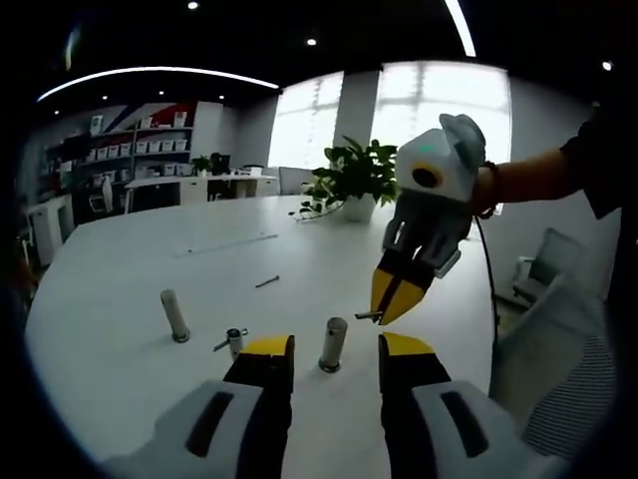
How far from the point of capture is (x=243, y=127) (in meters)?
4.684

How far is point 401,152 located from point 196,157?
5583 millimetres

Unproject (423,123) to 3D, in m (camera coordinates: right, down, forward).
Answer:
(1.113, -1.483, 2.139)

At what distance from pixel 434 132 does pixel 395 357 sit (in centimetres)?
16.8

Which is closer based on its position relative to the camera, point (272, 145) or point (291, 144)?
point (291, 144)

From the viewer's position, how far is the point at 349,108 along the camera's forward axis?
8.807ft

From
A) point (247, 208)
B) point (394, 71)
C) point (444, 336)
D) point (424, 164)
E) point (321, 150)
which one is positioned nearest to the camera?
point (424, 164)

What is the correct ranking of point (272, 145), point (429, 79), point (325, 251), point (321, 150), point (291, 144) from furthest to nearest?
point (272, 145) → point (291, 144) → point (321, 150) → point (429, 79) → point (325, 251)

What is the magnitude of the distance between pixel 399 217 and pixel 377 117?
290.8 cm

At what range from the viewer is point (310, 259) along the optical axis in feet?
1.535

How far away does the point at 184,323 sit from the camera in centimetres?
19.4

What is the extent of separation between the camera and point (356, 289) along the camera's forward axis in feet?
1.226

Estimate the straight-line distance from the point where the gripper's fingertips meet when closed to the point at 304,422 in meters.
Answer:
0.105

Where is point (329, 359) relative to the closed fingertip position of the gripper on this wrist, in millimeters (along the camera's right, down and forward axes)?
(-7, 61, 79)

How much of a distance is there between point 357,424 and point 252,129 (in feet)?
18.459

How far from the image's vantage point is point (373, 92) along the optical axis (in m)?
2.412

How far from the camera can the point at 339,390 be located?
17.5 centimetres

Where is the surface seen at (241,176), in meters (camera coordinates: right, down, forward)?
(-1.548, -1.137, 3.219)

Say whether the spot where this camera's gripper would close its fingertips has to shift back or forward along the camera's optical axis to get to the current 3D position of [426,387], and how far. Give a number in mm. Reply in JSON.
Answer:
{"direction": "back", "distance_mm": 58}

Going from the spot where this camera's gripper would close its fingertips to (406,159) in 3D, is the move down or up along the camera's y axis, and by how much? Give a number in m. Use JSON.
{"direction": "up", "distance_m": 0.127}

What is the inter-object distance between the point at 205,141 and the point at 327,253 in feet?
17.938

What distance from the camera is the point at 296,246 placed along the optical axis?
0.527m

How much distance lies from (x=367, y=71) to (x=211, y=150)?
410.4 cm

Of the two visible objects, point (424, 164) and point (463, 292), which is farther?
point (463, 292)

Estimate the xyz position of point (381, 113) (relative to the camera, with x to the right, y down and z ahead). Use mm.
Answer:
(660, -1779, 2450)

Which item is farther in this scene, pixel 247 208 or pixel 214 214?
pixel 247 208

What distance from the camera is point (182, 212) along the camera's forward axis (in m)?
0.703
